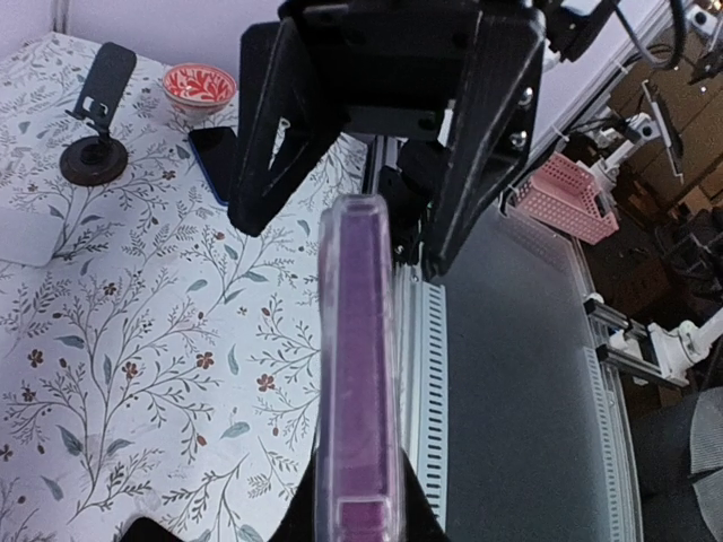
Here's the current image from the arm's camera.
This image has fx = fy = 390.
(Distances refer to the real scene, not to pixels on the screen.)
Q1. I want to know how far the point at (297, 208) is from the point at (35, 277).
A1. About 13.3 inches.

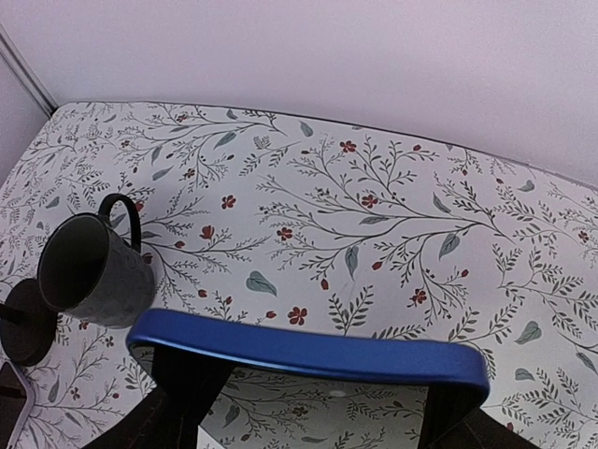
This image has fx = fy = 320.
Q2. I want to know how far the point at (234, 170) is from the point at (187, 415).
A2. About 12.1 inches.

